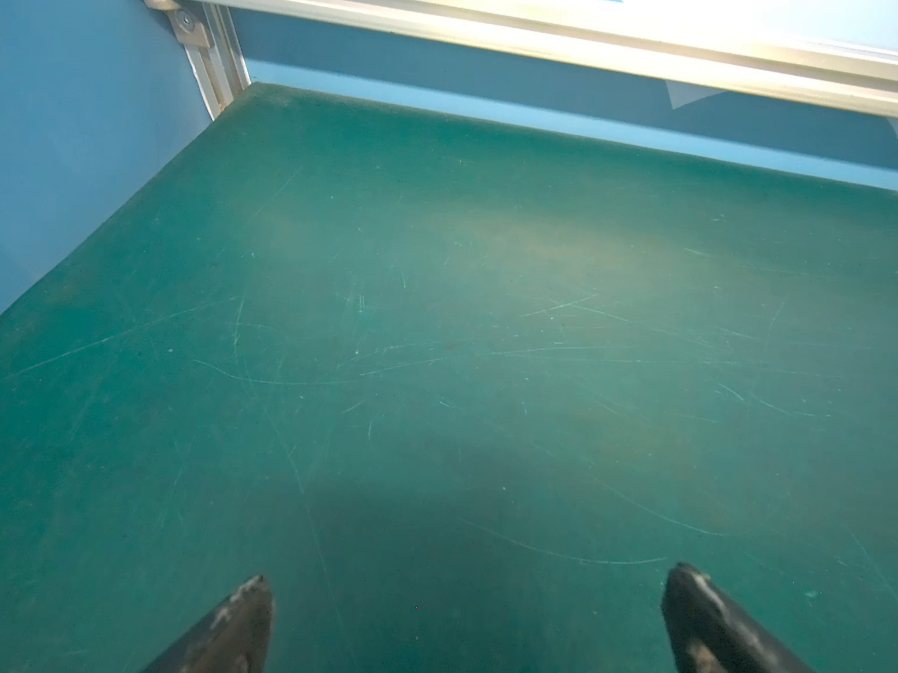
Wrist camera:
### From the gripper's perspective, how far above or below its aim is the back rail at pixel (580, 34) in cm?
You need 15.6 centimetres up.

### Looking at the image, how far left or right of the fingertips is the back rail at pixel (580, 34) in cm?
Roughly 8.3 centimetres right.

